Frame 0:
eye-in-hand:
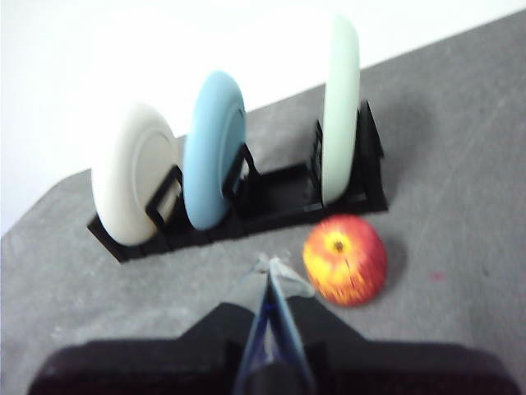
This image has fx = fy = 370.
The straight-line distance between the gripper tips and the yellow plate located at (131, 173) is 0.380 m.
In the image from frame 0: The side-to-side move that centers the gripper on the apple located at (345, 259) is 0.062 m right.
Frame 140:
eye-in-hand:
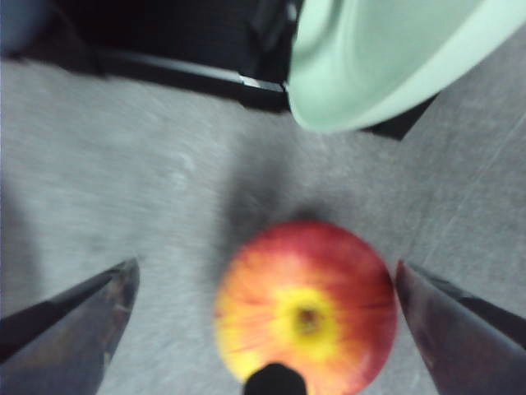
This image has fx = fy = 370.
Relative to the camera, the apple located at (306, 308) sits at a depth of 0.130 m.
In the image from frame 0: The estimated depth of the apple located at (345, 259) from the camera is 0.302 m.
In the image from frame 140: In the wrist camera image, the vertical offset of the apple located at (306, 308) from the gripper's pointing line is 0.011 m down.
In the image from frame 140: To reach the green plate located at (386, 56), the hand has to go right.
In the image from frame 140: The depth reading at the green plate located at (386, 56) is 0.136 m.
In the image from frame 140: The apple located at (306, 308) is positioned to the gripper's right.
